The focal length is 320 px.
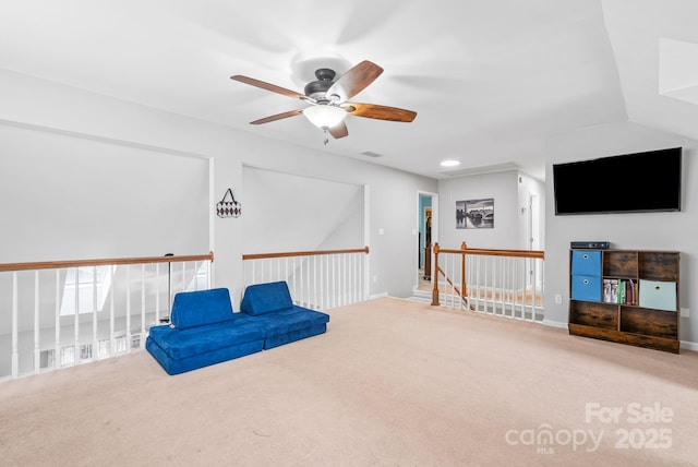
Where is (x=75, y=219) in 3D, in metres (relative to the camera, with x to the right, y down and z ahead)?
(-3.18, -0.16, 3.72)

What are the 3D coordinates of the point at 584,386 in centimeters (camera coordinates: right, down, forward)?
(180, 118, 245)

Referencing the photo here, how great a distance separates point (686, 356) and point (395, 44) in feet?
13.0

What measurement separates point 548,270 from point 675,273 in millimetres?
1173

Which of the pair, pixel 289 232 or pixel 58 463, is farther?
pixel 289 232

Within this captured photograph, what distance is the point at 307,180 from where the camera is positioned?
5.19 meters

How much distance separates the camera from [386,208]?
19.8 feet

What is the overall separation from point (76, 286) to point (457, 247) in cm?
652

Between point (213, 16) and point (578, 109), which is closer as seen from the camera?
point (213, 16)

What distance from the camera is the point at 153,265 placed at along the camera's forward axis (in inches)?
198

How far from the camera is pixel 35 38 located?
2098mm

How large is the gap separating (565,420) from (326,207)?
14.9ft

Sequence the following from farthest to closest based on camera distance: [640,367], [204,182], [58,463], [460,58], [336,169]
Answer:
[336,169]
[204,182]
[640,367]
[460,58]
[58,463]

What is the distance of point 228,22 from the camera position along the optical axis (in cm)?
192

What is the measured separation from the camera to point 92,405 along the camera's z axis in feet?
7.13

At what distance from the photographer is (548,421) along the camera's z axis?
1991mm

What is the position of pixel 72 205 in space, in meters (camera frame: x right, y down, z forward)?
(-3.09, -0.31, 3.57)

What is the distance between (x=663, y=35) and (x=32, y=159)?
4.93 meters

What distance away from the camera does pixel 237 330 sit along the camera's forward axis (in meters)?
3.13

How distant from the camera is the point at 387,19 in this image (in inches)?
73.7

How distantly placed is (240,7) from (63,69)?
1.78m

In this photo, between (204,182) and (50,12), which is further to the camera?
(204,182)

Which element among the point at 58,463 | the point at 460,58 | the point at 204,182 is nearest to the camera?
the point at 58,463
